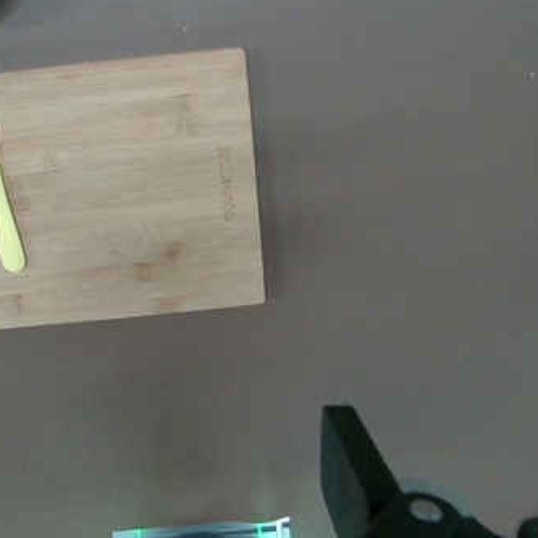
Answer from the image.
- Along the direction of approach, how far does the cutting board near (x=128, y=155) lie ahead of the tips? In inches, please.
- About 15.5 inches.
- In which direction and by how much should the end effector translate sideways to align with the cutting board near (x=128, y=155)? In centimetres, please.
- 3.4 centimetres to the left.
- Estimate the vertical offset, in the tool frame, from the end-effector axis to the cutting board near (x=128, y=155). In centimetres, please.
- 5.2 centimetres up.
